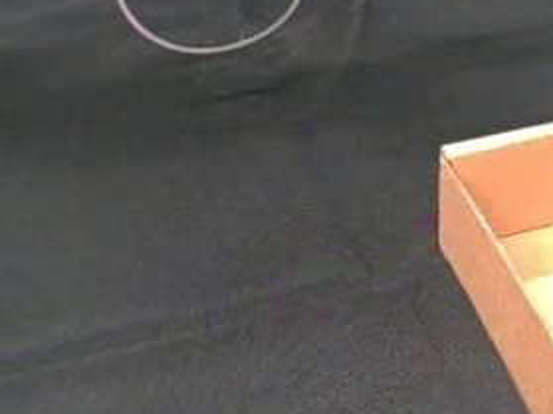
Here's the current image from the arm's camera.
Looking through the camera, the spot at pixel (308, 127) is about 33.5 centimeters away.
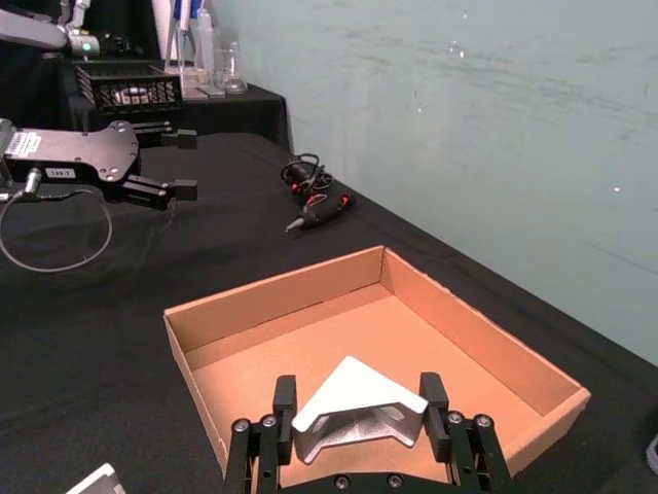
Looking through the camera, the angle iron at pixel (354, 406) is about 14.5 centimeters away.
